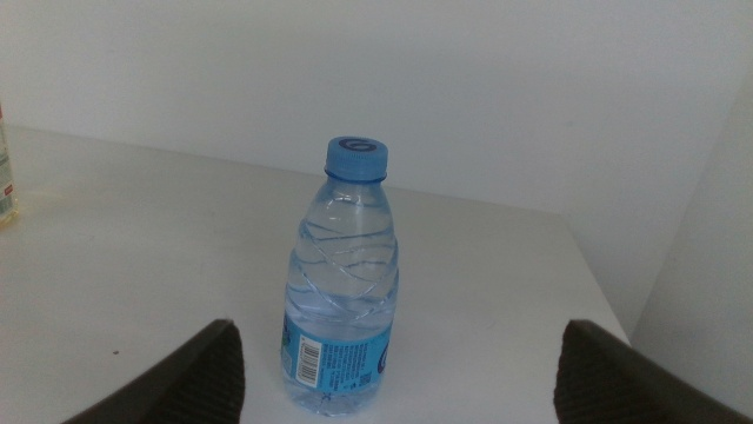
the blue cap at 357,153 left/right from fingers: Left 1.7 centimeters
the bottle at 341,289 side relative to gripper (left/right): Left
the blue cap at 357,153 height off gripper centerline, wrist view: Up 0.5 centimeters
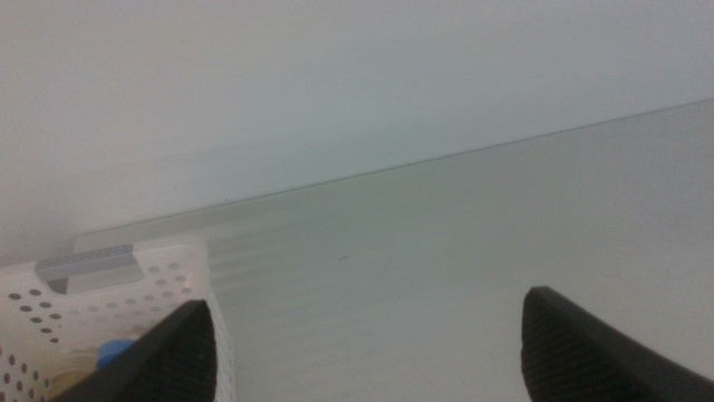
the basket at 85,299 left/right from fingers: Left 22.2 centimeters
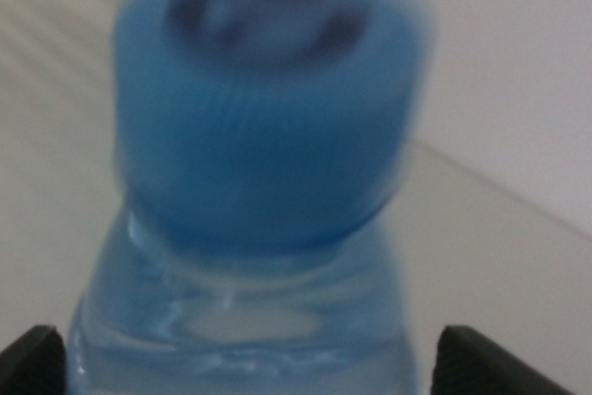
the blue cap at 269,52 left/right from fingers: Right 2.1 centimeters
